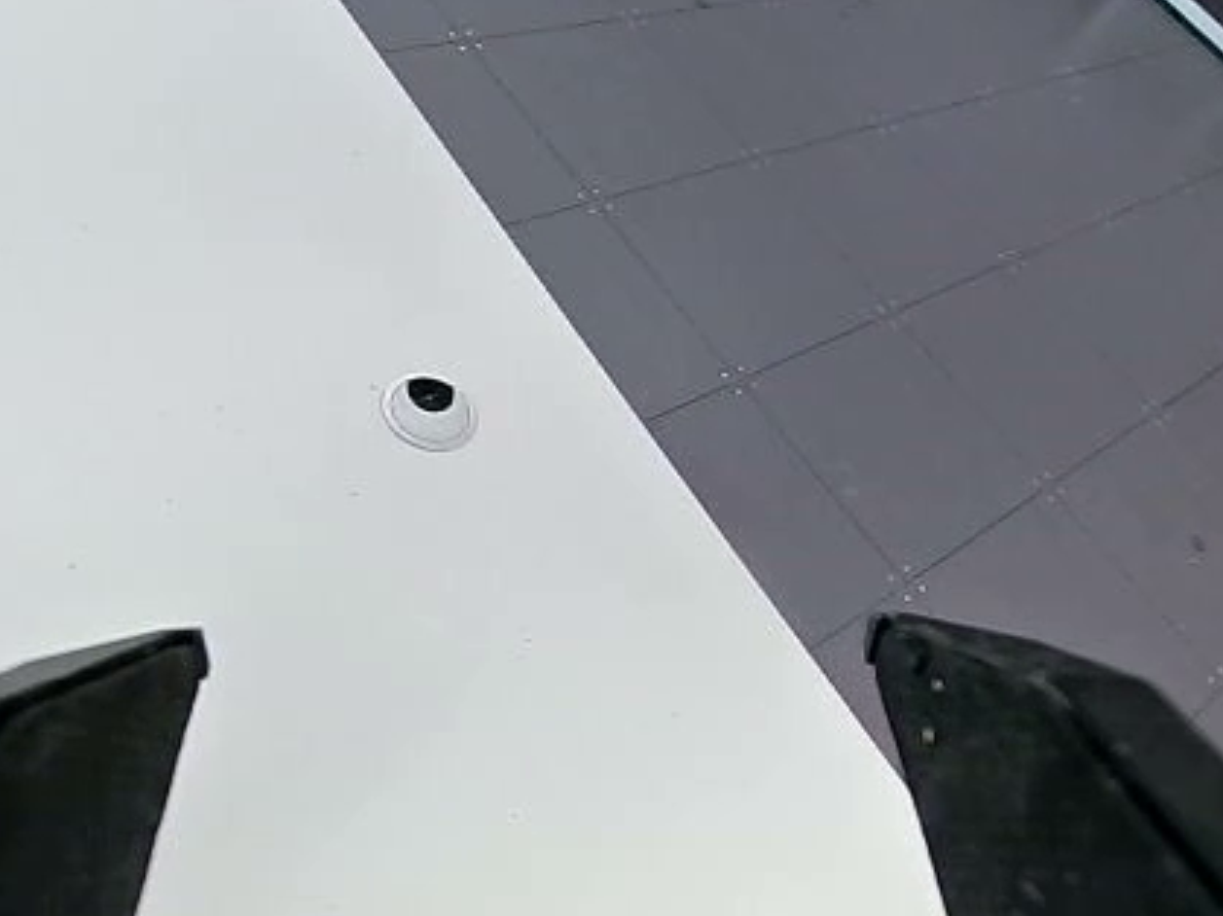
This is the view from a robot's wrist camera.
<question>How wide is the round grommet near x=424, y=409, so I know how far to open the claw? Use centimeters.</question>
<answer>5.3 cm</answer>
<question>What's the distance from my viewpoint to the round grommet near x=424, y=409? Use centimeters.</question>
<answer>52.3 cm</answer>
